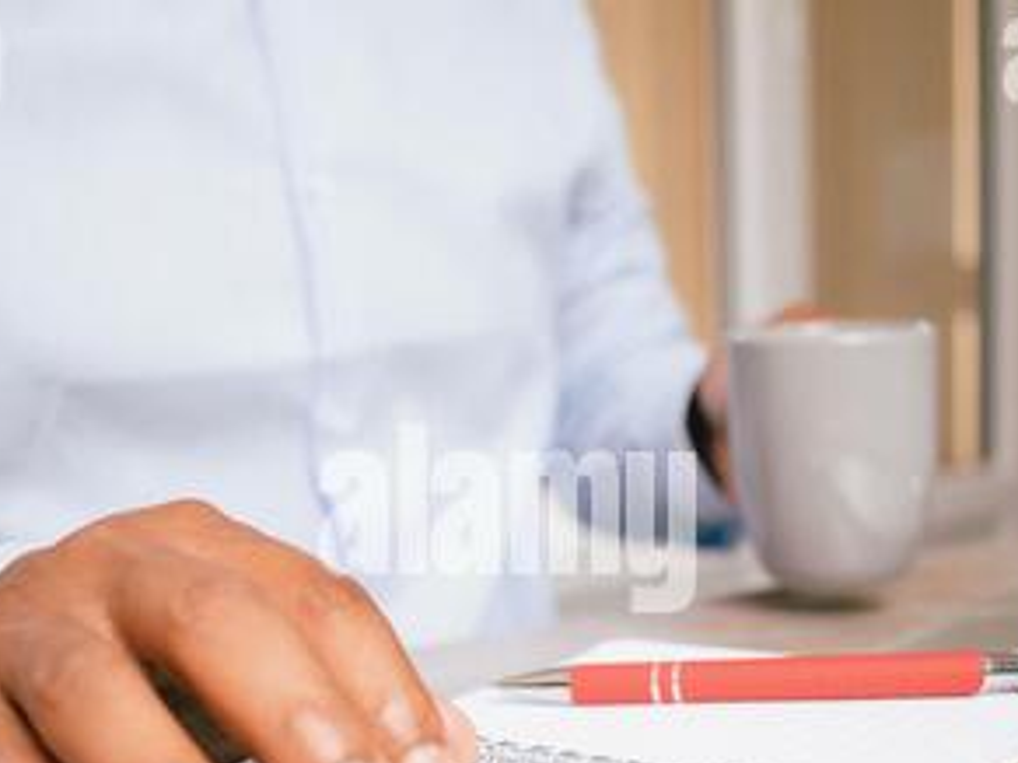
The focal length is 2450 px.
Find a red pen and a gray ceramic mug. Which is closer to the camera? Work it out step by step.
Red pen: pixel (823, 680), depth ≈ 60.4 cm
Gray ceramic mug: pixel (834, 449), depth ≈ 79.9 cm
Comparison: 60.4 < 79.9
Closer to the camera: red pen
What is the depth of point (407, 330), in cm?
92.7
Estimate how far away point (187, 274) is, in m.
0.84
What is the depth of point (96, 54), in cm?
81.8
